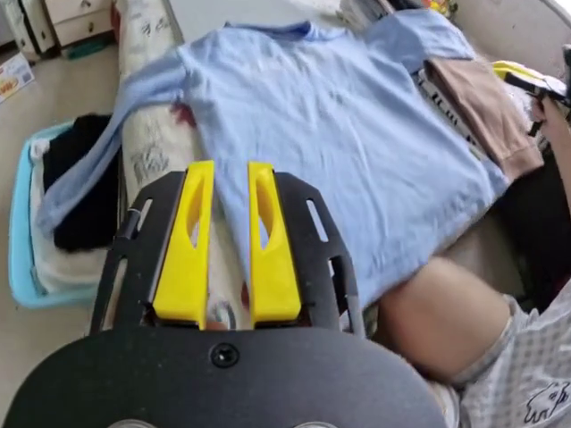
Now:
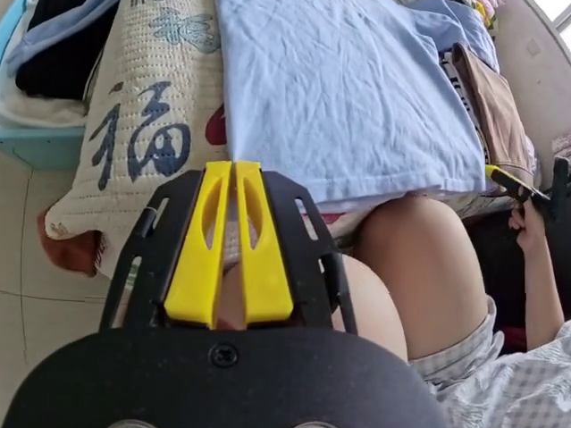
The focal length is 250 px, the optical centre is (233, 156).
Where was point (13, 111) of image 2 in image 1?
[61, 271]
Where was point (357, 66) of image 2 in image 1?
[342, 170]
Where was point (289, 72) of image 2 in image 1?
hidden
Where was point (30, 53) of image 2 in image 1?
[58, 217]
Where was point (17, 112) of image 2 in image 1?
[65, 271]
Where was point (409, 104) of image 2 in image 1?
[397, 180]
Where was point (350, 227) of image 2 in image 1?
[369, 309]
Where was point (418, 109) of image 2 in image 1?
[406, 178]
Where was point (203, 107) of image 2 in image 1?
[232, 281]
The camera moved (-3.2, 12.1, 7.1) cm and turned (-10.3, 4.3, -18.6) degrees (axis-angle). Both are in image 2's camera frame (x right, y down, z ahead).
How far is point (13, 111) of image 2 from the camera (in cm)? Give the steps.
In image 1: (61, 271)
Lens distortion: too large to triangulate
Depth ≈ 37.3 cm
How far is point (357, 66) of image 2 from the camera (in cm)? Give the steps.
In image 1: (342, 170)
Lens distortion: too large to triangulate
Depth ≈ 29.2 cm
